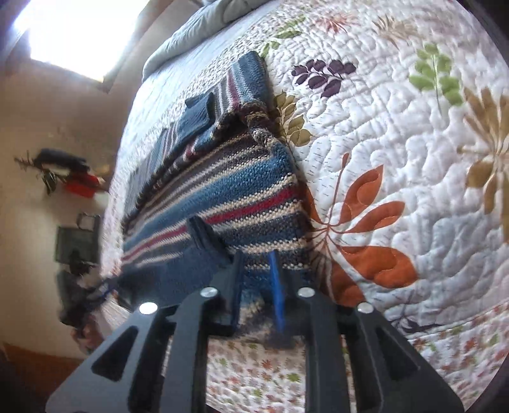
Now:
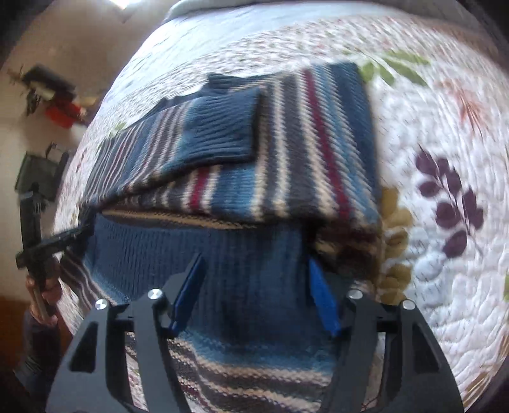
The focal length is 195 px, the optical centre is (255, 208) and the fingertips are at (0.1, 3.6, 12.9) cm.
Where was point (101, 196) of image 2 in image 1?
[138, 197]
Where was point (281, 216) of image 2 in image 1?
[220, 129]
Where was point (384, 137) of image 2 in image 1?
[274, 75]
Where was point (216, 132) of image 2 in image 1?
[194, 122]
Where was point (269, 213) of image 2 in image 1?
[216, 131]
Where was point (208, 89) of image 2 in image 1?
[187, 109]
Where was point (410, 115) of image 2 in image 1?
[288, 55]
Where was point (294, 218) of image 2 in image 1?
[227, 125]
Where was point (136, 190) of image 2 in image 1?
[159, 173]
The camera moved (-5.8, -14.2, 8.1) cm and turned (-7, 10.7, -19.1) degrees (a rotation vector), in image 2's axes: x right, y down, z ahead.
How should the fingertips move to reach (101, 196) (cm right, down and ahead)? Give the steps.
Match in image 1: (138, 197)
Lens distortion: too large to triangulate
Depth ≈ 23.1 cm
Right of the camera ≈ -23.6 cm
Down from the camera ≈ -1.9 cm
From the fingertips = (right, down, depth) - fingertips = (-23.6, -1.9, 23.1) - (0.1, 3.6, 12.9) = (-23.7, -5.5, 10.2) cm
Would the fingertips close on that exact spot? no
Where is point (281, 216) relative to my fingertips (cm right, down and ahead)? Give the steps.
Match in image 1: (220, 129)
Lens distortion: too large to triangulate
Depth ≈ 11.8 cm
Right of the camera = (x - centre x) · depth / focal length = (281 - 255) · 11.8 / 195 = 1.6 cm
Down from the camera = (y - centre y) · depth / focal length = (216 - 208) · 11.8 / 195 = 0.5 cm
From the fingertips = (right, down, depth) - fingertips = (1.6, 0.5, 11.8) - (0.1, 3.6, 12.9) = (1.5, -3.1, -1.1) cm
Would the fingertips close on that exact spot? no
